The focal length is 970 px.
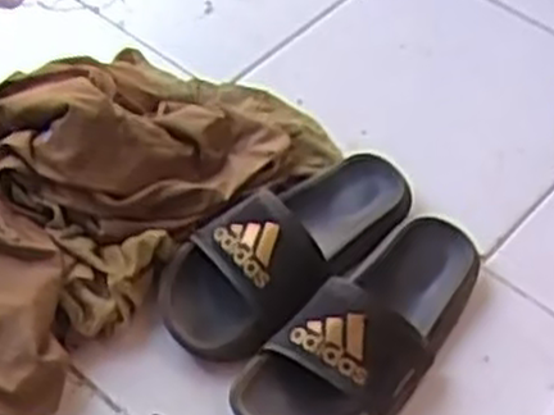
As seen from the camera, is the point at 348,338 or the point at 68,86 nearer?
the point at 348,338

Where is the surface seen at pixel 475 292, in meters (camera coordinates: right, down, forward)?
(0.171, 0.074, 0.851)

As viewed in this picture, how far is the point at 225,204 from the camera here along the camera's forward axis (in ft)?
2.770

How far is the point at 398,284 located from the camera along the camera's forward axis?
0.796 m

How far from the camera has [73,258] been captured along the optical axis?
80.9 cm

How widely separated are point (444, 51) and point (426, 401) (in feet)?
1.666

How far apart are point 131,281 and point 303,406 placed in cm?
17.9

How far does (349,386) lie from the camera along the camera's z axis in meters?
0.738

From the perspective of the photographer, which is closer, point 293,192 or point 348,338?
point 348,338

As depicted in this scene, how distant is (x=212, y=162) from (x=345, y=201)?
128 mm

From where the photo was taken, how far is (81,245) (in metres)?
0.821

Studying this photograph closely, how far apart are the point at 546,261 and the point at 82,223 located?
415 mm

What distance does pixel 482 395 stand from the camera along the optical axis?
0.803 m

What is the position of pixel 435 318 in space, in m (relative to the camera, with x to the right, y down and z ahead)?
(0.131, 0.092, 0.810)

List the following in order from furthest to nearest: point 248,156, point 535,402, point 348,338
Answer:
point 248,156 > point 535,402 > point 348,338

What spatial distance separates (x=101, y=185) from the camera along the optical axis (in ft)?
2.706

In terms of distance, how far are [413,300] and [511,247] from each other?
0.448 feet

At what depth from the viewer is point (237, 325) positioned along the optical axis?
2.562ft

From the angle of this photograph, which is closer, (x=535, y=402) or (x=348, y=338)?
(x=348, y=338)

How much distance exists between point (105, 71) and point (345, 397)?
0.365 m

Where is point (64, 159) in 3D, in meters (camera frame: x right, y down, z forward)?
(-0.179, -0.041, 0.818)

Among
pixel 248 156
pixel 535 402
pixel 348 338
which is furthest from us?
pixel 248 156

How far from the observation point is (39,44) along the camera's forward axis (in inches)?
43.67
